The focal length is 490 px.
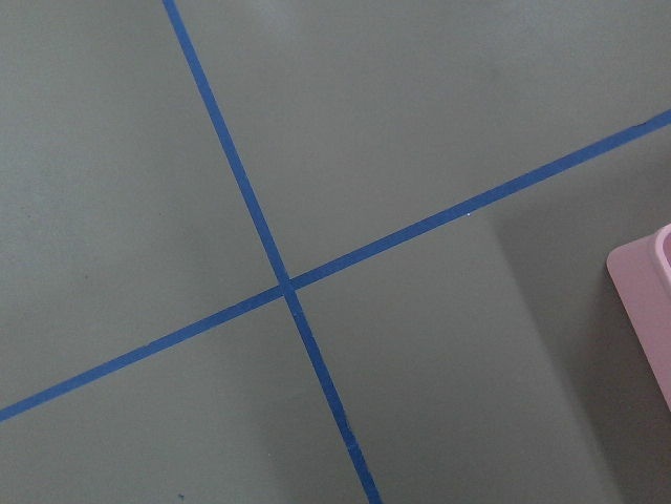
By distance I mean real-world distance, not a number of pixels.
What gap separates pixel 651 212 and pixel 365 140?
0.743 ft

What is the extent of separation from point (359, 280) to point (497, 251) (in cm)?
11.2

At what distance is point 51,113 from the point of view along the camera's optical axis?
1.483 feet

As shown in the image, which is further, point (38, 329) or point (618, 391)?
point (38, 329)

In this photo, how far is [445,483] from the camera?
1.240 ft

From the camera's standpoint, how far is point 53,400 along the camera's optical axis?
1.423 ft

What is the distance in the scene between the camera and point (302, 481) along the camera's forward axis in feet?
1.296

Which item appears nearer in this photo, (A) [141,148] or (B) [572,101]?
(B) [572,101]

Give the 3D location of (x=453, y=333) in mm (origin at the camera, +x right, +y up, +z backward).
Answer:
(93, -62, -384)

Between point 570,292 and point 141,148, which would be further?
point 141,148

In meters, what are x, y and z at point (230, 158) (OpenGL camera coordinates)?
(-0.091, 0.083, -0.422)

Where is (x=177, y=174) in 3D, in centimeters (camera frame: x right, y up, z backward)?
(-13.9, 7.0, -42.9)

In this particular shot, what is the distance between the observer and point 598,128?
0.377m

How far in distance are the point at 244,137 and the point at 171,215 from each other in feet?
0.309

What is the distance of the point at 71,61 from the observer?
0.452m

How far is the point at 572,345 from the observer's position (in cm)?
37.0

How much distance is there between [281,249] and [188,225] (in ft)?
0.284

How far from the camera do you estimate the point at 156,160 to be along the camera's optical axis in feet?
1.420

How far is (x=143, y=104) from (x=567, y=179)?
0.367m

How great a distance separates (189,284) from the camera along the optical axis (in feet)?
1.380

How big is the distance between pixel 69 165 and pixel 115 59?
10.6 cm
